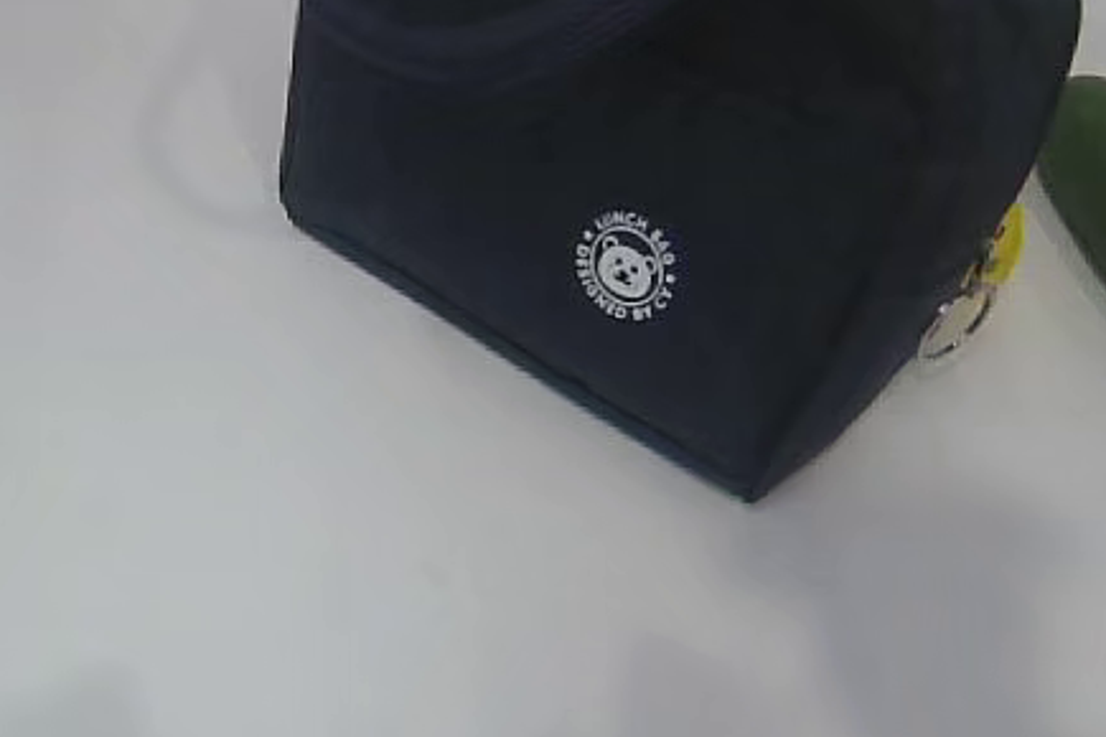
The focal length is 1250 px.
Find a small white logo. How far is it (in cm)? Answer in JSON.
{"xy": [621, 257], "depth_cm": 35.7}
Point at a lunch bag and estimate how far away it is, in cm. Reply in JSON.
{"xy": [700, 196], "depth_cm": 33.1}
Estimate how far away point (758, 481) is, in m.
0.376
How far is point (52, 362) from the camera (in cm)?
39.8
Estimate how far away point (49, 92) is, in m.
0.479
